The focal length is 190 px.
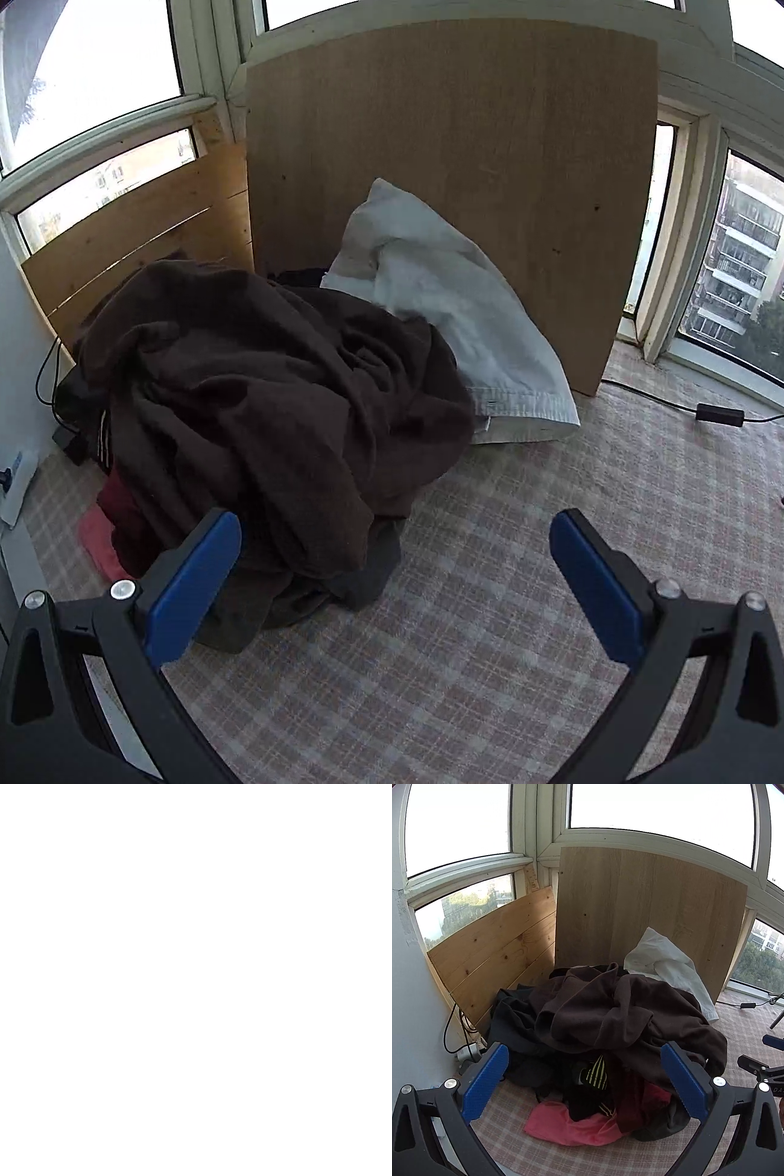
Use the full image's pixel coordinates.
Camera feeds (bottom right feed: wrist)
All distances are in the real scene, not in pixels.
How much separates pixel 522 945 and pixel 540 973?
0.343 ft

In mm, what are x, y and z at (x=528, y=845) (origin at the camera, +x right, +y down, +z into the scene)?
(-173, -401, 423)

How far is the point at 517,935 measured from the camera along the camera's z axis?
416 millimetres

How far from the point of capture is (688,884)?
37.2cm

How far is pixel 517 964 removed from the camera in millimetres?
421

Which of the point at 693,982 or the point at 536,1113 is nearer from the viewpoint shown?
the point at 536,1113

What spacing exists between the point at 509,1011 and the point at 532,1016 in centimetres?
4.9

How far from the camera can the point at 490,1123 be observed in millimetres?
226

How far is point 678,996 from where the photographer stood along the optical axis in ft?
0.874

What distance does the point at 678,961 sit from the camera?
1.295 feet

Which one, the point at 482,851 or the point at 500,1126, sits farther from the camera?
the point at 482,851

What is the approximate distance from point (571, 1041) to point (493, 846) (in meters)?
0.515

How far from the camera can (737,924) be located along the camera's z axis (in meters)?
0.373

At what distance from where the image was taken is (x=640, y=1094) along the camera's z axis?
0.213 meters

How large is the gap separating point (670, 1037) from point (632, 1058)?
6.5 cm

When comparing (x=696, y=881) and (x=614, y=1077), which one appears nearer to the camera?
(x=614, y=1077)

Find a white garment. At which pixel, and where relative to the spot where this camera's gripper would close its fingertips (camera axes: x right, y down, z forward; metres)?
[669,962], offset (0.187, -0.081, 0.265)

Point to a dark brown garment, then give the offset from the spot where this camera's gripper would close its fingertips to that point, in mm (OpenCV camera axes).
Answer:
(618,1013), offset (39, 1, 93)

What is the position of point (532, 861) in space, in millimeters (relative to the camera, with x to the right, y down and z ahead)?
(-161, -349, 449)
